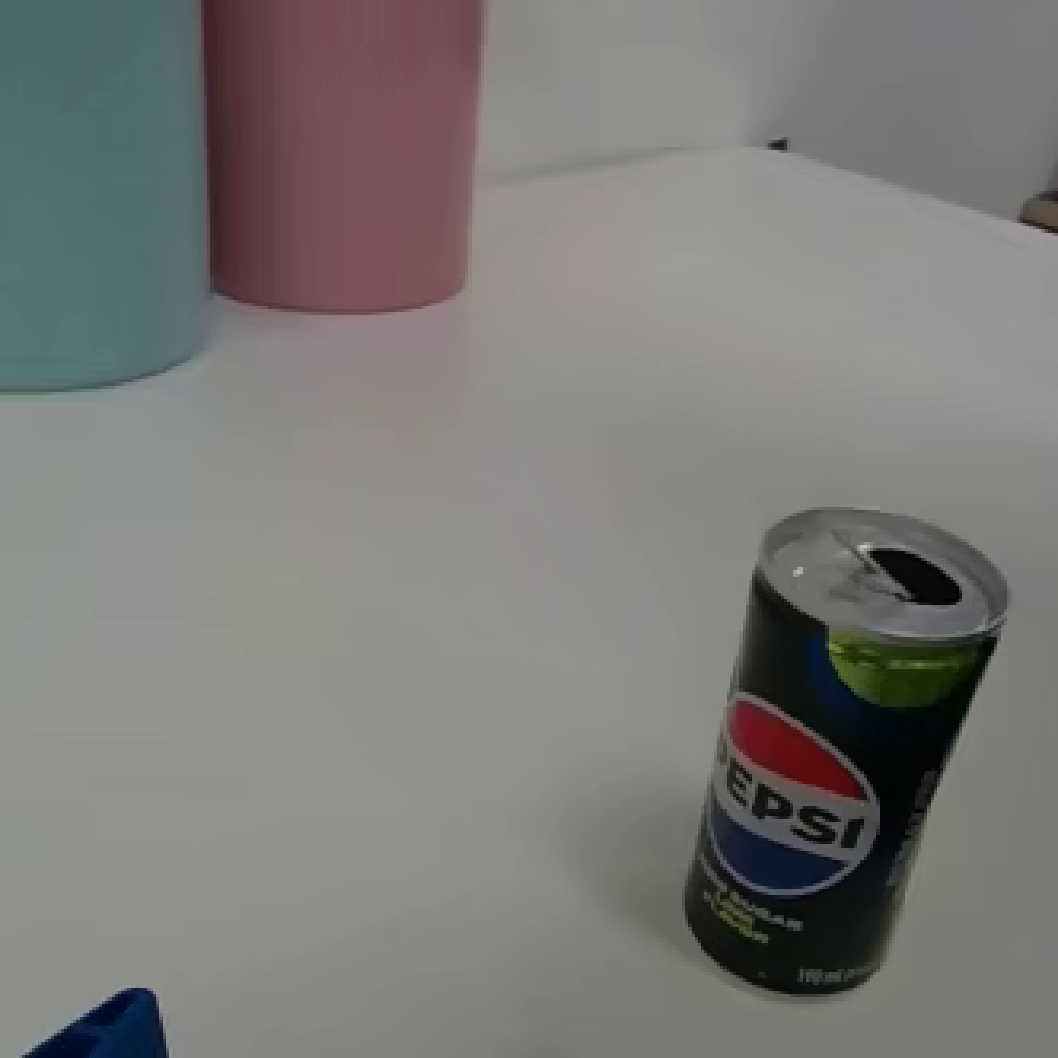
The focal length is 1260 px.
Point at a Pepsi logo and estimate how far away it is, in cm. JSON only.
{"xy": [833, 763], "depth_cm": 25.4}
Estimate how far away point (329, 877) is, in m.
0.305
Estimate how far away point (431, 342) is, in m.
0.607
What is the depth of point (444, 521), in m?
0.463
